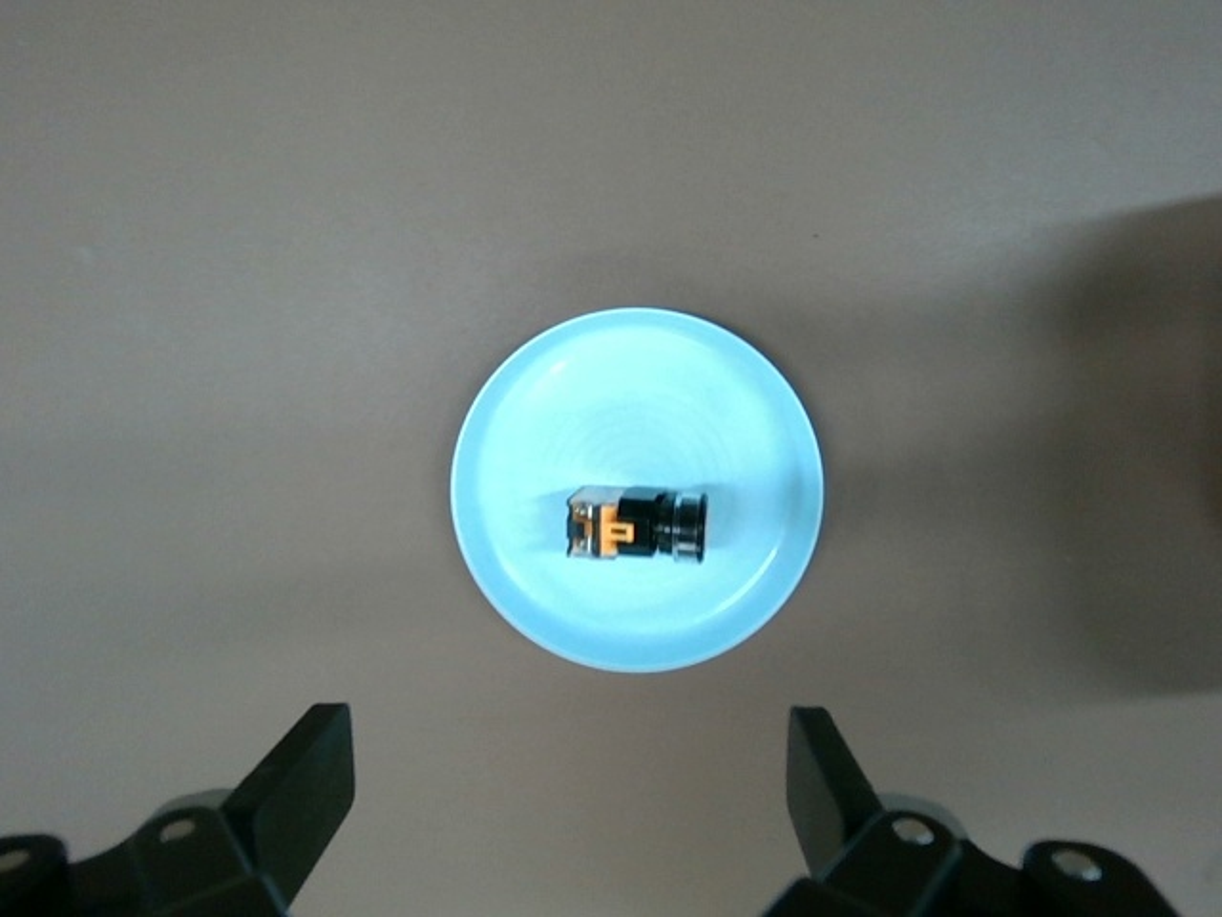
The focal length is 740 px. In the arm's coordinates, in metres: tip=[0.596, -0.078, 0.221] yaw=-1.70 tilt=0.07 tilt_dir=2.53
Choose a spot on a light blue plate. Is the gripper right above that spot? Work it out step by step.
Light blue plate: at (621, 396)
Where the gripper would land: (609, 534)
Offset right in the image ≈ 0.006 m
Offset up in the image ≈ 0.063 m
Image right, in the arm's axes = (cos(yaw), sin(yaw)) = (cos(-1.70), sin(-1.70)) = (-0.129, -0.992)
Image up, in the arm's axes = (-sin(yaw), cos(yaw)) = (0.992, -0.129)
Move = offset right * image right + offset up * image up = 0.006 * (-0.129, -0.992) + 0.063 * (0.992, -0.129) = (0.062, -0.014) m
Goal = tip + move = (0.596, -0.078) + (0.062, -0.014) = (0.658, -0.092) m
Length of the move = sqrt(0.062^2 + (-0.014)^2) = 0.064 m
Lined up (within 0.02 m)? 0.064 >= 0.02, so no
